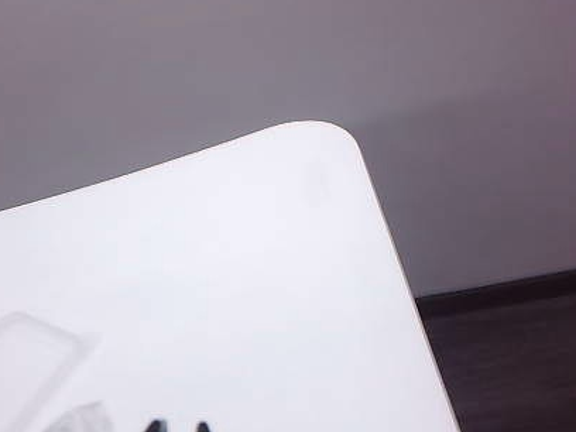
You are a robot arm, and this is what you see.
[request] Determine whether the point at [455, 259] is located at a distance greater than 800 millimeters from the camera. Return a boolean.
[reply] true
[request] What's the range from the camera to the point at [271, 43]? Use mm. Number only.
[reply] 742
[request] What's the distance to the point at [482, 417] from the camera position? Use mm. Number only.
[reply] 1015
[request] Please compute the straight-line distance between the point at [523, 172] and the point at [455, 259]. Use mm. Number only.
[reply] 194
